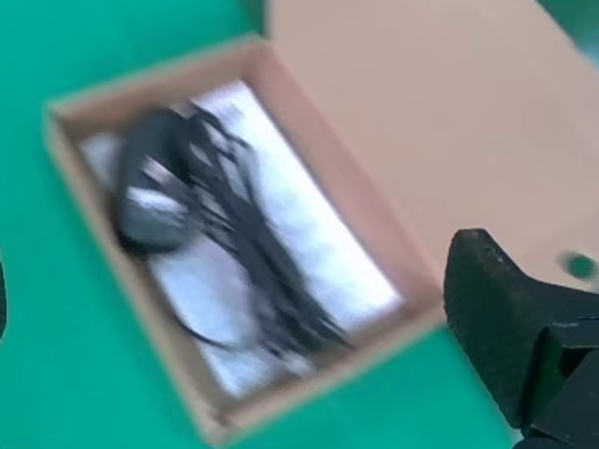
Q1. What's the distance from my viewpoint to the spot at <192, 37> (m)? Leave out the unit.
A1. 0.579

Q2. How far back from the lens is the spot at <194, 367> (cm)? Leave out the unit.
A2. 44.9

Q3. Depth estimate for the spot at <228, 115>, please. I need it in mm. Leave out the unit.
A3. 543

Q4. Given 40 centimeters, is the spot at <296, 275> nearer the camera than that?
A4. no

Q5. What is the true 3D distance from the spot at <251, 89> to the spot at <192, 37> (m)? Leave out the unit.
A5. 0.072

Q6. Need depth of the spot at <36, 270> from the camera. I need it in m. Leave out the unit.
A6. 0.445

